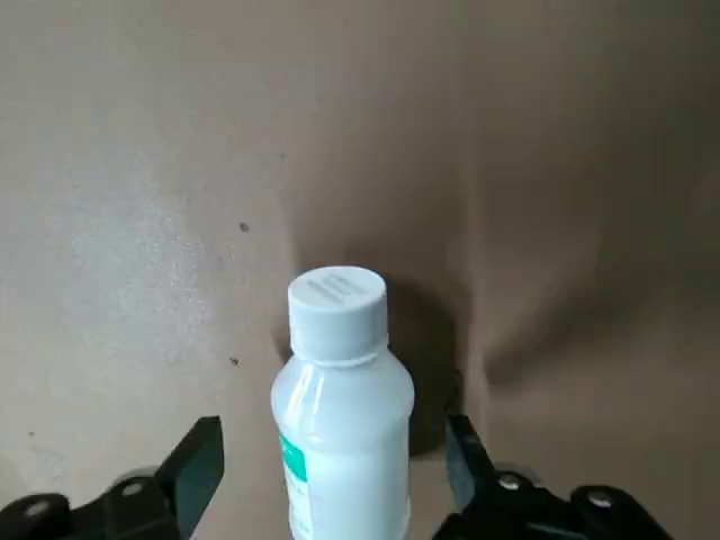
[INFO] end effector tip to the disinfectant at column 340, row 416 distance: 0.035 m
